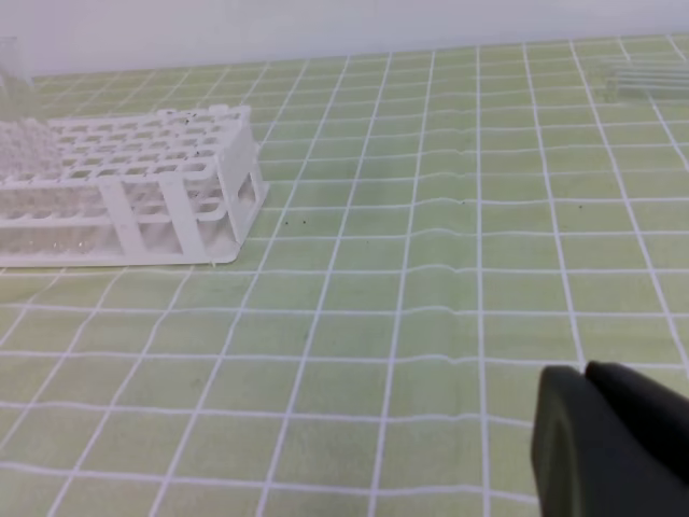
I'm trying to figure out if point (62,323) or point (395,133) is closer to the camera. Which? Point (62,323)
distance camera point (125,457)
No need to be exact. 314 millimeters
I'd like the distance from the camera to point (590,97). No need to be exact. 579 millimeters
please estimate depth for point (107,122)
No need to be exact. 495 millimeters
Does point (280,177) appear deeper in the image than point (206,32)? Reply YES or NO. NO
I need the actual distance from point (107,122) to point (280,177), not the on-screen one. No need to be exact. 136 millimeters
